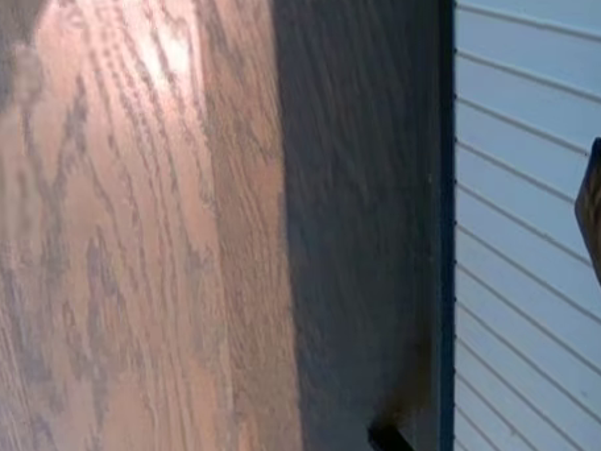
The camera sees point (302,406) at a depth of 57.7 cm.
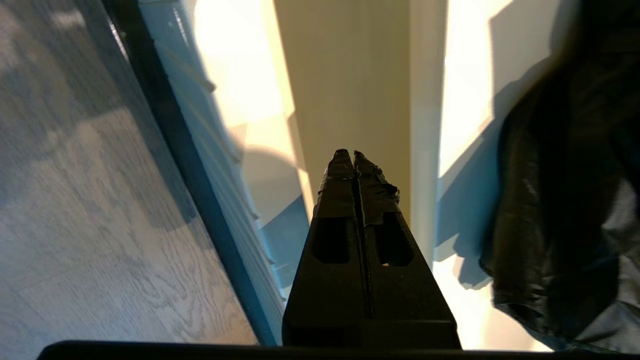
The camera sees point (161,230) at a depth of 53.2 cm.
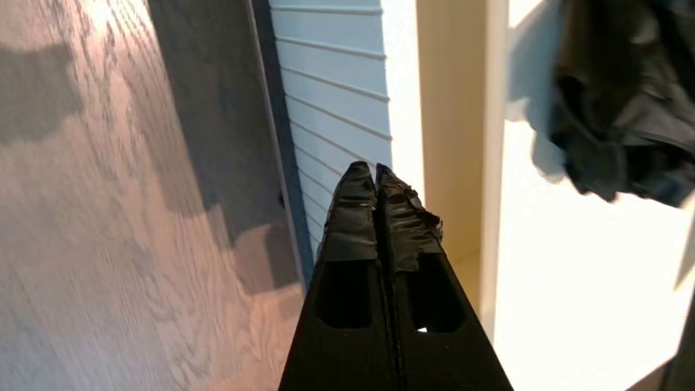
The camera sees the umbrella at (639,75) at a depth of 23.8 cm.
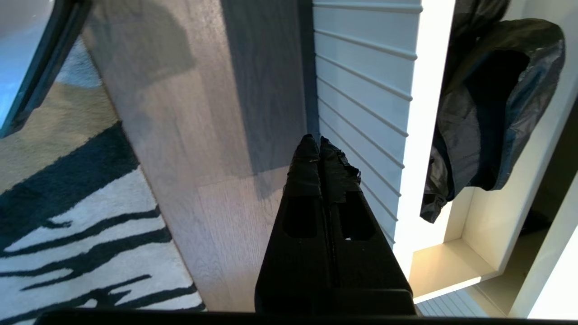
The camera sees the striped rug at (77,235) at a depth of 57.7 cm.
